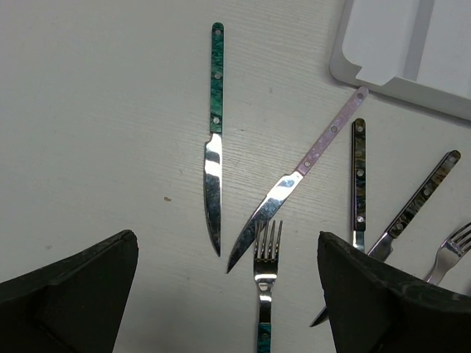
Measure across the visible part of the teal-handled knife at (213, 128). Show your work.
Physical size ≈ 22.1 cm
Edge pixels: (212, 241), (215, 23)
Size in pixels = sqrt((215 - 212)^2 + (241 - 23)^2) = 218 px
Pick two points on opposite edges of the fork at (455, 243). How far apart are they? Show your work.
Physical size ≈ 2.5 cm
Edge pixels: (449, 236), (465, 254)
Size in pixels = sqrt((465 - 449)^2 + (254 - 236)^2) = 24 px
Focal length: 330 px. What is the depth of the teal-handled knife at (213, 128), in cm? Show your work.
Depth = focal length * physical size / size in pixels = 330 * 22.1 / 218 = 33.5 cm
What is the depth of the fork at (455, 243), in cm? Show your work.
Depth = focal length * physical size / size in pixels = 330 * 2.5 / 24 = 34.4 cm
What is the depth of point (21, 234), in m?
0.31
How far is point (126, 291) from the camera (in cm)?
13.8
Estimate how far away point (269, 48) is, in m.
0.34
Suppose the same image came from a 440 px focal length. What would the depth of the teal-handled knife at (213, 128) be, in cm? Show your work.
Depth = focal length * physical size / size in pixels = 440 * 22.1 / 218 = 44.6 cm
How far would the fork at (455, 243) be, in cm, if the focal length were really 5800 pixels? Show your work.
Depth = focal length * physical size / size in pixels = 5800 * 2.5 / 24 = 604.2 cm
